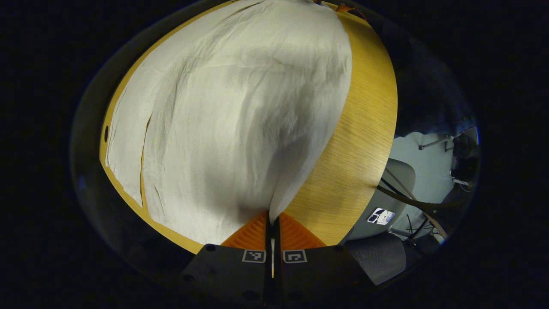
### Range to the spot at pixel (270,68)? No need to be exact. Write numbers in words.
four inches

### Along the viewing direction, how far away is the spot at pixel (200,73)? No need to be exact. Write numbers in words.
four inches

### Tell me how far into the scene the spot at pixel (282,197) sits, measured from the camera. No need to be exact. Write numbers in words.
five inches

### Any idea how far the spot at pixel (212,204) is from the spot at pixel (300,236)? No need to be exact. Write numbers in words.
four inches

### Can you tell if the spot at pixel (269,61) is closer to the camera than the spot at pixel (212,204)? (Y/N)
Y

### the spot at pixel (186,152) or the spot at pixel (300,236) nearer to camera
the spot at pixel (300,236)

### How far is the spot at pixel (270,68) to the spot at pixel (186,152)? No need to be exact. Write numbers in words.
five inches

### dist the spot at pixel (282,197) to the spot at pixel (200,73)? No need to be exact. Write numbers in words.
seven inches

